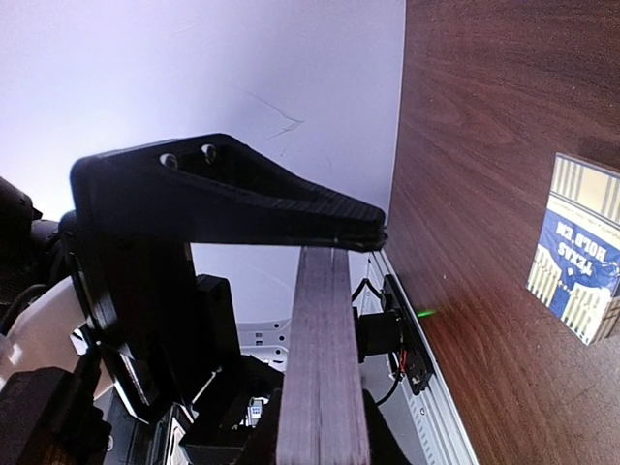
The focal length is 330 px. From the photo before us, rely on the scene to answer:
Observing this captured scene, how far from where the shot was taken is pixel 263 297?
691 mm

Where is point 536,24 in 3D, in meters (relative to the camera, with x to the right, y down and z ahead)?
(0.154, -0.142, 0.161)

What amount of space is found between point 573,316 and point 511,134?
14.4 cm

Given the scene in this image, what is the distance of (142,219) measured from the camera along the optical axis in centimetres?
7.5

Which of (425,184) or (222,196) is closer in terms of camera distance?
(222,196)

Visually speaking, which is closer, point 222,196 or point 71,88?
point 222,196

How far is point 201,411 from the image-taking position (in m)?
0.130

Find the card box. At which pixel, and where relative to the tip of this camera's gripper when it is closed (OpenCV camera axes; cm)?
(581, 263), offset (14.3, -3.7, 4.5)

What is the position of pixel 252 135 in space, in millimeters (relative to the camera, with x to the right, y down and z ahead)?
(-101, -153, 510)

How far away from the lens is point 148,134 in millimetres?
488

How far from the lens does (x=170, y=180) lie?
0.239 ft

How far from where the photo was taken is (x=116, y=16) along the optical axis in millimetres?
369

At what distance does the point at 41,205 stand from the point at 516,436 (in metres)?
0.848

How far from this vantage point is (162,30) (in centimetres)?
39.6

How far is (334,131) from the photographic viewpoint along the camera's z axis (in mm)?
509

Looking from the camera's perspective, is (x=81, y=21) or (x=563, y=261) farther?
(x=81, y=21)

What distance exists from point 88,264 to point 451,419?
0.380 m

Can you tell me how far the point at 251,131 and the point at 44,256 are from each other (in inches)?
16.48
